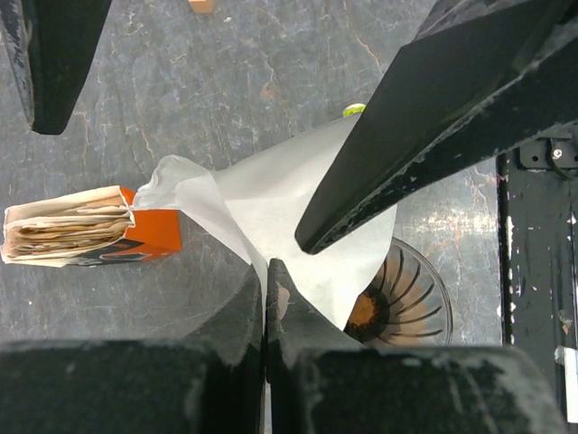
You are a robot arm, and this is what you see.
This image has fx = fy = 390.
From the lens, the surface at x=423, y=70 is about 8.5 centimetres away.
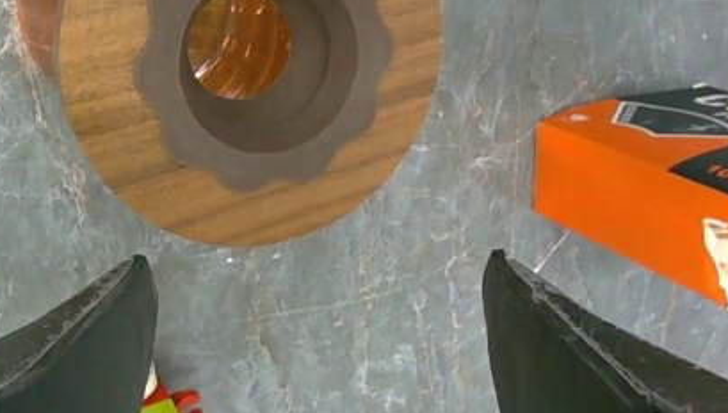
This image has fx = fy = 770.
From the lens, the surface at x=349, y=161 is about 20.8 centimetres away.
